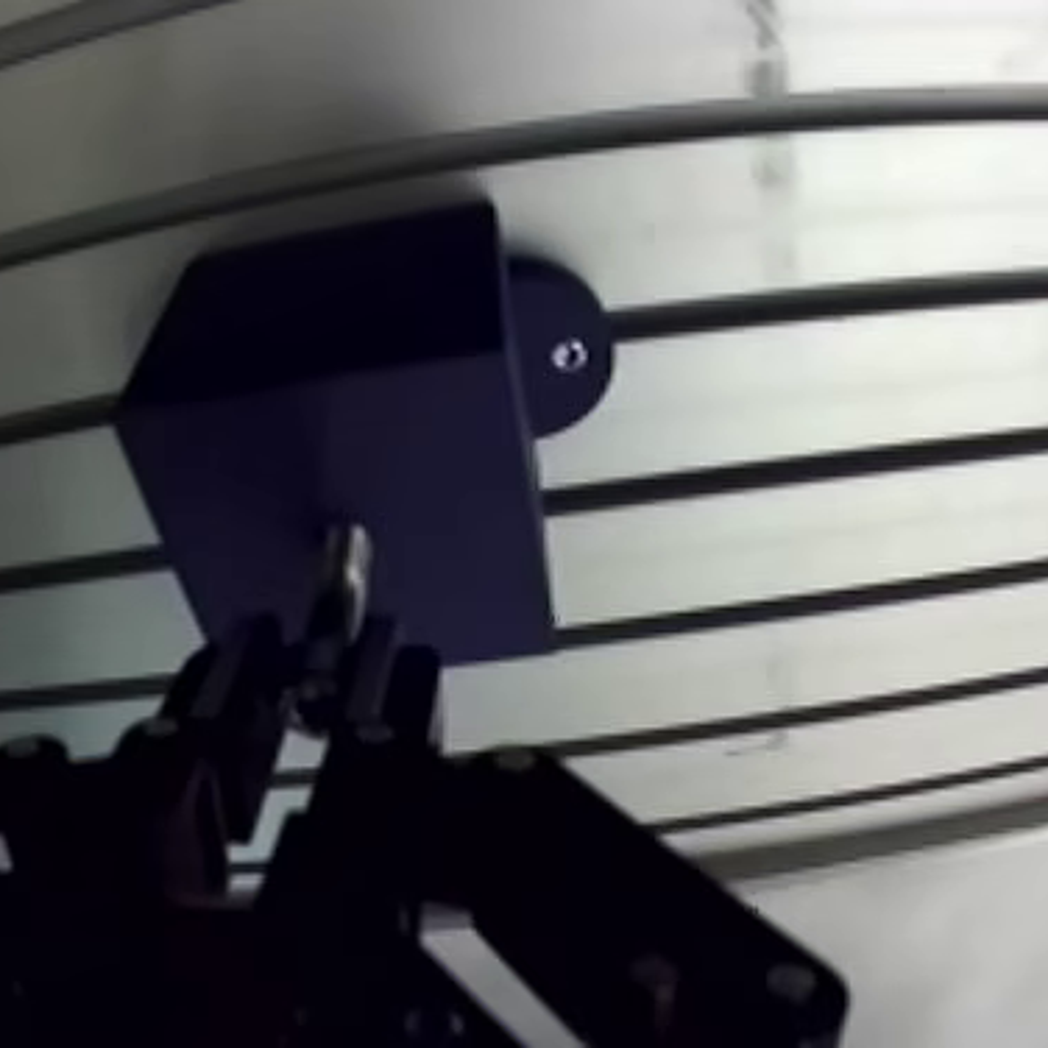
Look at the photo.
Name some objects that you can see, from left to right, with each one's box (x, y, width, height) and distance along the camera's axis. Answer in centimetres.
dark blue box: [114, 203, 438, 460], 18.5 cm
black plastic part: [507, 256, 106, 182], 24.6 cm

